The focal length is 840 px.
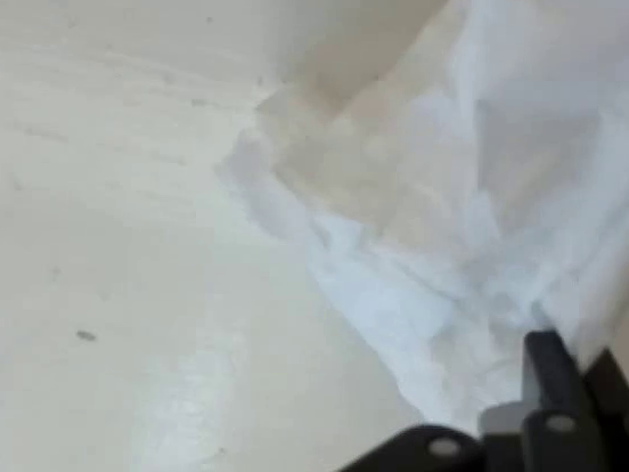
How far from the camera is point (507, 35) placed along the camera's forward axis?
0.15 metres

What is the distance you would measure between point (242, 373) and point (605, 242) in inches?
6.31

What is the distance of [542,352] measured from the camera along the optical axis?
0.500 feet

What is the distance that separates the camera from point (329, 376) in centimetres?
28.1

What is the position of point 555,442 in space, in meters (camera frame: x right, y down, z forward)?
(0.035, 0.030, 0.118)

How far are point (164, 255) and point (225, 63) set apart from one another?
63 millimetres

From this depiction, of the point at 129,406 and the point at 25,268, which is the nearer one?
the point at 25,268

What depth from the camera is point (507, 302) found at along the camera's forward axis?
0.16m

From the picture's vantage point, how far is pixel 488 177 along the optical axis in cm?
15.3

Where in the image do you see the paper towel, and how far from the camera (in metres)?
[529, 148], 0.149 metres

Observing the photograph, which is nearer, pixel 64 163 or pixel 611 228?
pixel 611 228

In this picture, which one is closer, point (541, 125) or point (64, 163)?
point (541, 125)

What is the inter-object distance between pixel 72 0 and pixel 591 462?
0.17 m

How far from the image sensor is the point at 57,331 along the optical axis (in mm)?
273

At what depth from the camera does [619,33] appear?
0.14 meters

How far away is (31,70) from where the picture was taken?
0.23 m

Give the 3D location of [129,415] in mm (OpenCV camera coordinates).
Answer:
(-62, 61, 289)

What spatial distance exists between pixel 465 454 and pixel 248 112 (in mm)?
142
